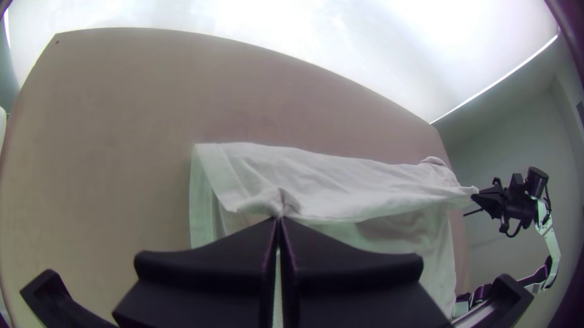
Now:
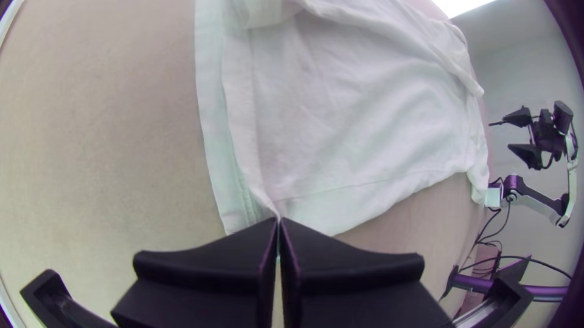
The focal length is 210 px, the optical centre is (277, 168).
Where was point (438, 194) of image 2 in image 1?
out of view
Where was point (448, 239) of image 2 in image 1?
out of view
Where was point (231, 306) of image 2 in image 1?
on the gripper
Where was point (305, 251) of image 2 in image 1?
on the gripper
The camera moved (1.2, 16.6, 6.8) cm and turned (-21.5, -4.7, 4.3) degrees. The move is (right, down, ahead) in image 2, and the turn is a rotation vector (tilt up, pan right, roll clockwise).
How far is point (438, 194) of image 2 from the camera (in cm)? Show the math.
Match in image 1: out of view, so can't triangulate
Estimated depth ≈ 21.7 cm
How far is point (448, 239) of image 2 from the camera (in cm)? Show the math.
Match in image 1: out of view, so can't triangulate
Estimated depth ≈ 23.7 cm
